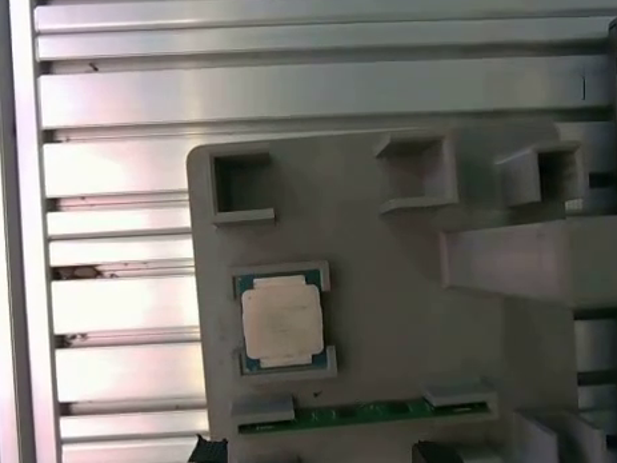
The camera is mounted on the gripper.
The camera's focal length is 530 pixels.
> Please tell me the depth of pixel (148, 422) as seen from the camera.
Looks like 302 mm.
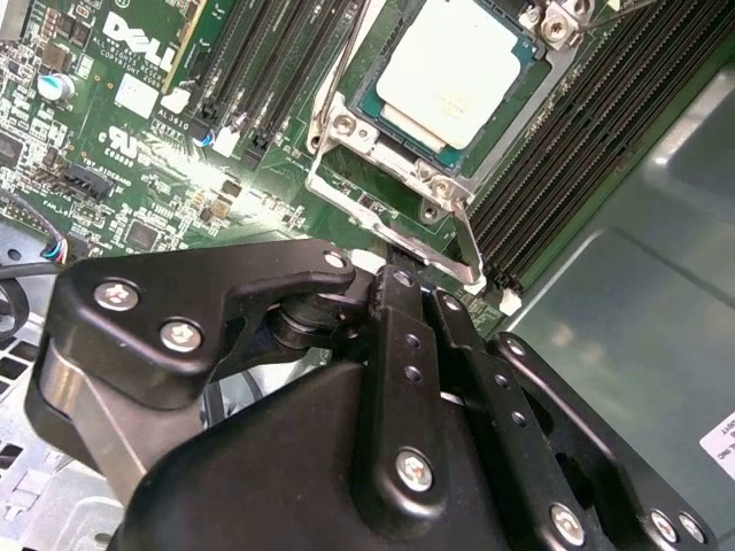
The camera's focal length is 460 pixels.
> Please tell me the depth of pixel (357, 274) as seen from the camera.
Looks like 130 mm.
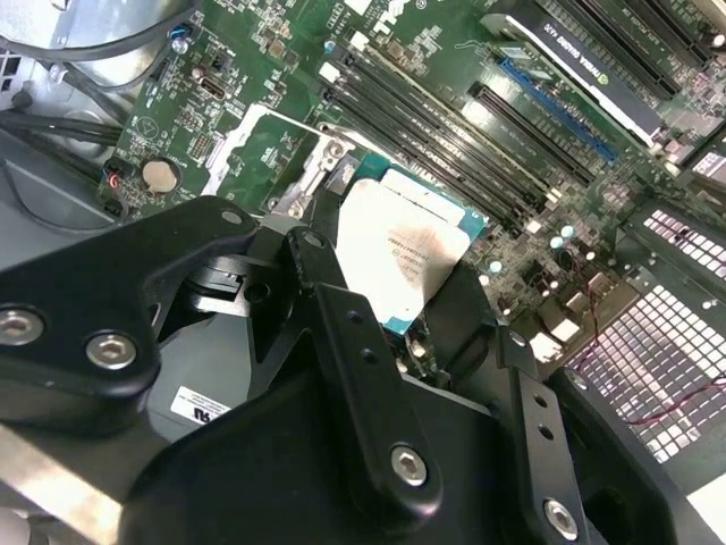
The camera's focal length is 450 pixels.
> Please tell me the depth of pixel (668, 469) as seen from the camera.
Looks like 205 mm.
